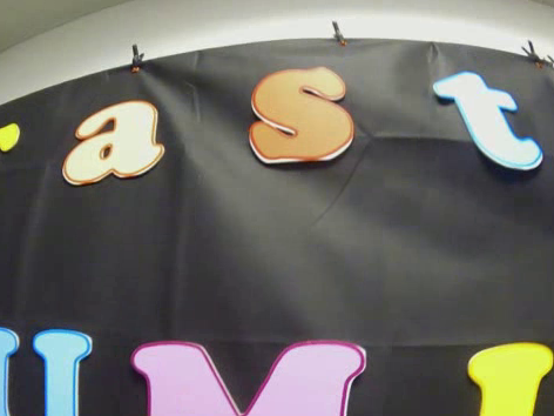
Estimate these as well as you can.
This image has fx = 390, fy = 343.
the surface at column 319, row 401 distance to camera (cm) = 43.9
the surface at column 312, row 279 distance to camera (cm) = 54.5
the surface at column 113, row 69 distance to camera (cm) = 87.5
